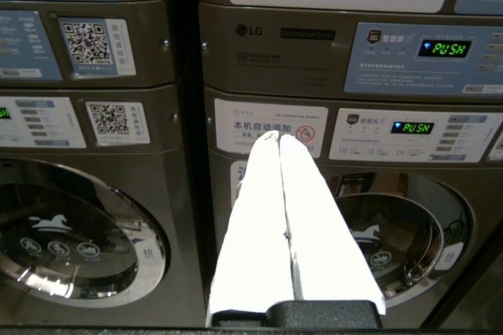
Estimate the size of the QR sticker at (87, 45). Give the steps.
Physical size ≈ 6.3 cm
Opposite edges: (87, 22), (87, 64)
Apparent size = 64 - 22 = 42 px
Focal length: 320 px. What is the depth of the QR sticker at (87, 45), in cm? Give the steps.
Depth = focal length * physical size / apparent size = 320 * 6.3 / 42 = 48.0 cm
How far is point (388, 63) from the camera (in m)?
0.48
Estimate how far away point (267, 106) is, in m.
0.55
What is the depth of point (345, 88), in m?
0.51
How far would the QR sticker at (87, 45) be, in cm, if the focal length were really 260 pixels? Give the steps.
Depth = focal length * physical size / apparent size = 260 * 6.3 / 42 = 39.0 cm
